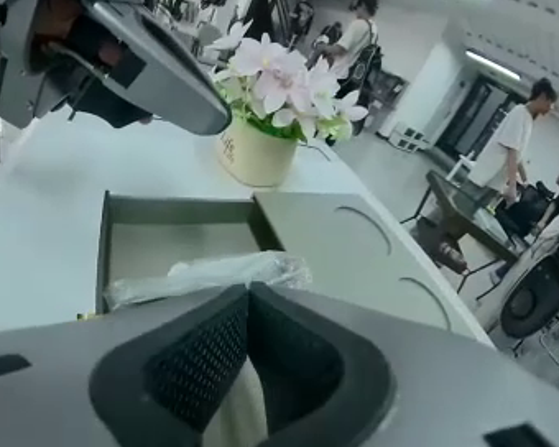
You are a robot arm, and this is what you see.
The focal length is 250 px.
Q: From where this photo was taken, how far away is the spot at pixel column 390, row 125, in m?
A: Roughly 4.321 m.
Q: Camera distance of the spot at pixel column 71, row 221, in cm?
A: 17.9 cm from the camera.
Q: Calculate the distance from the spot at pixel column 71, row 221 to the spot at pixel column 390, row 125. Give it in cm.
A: 507.6 cm
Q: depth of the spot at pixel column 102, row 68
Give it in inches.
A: The depth is 3.8 in.
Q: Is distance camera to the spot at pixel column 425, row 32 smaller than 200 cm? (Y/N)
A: N
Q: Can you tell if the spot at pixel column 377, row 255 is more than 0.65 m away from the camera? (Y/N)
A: N
